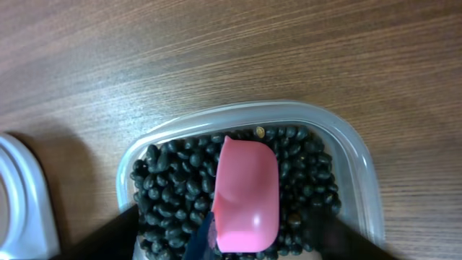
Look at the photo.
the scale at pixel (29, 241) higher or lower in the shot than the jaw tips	Lower
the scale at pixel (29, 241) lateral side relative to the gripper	Left
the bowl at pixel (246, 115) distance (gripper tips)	59 millimeters
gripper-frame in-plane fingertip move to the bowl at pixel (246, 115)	10 millimeters right, 23 millimeters up
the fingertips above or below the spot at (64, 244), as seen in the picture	Above
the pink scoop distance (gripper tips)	33 millimeters
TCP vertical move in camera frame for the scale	Down
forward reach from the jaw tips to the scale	120 millimeters
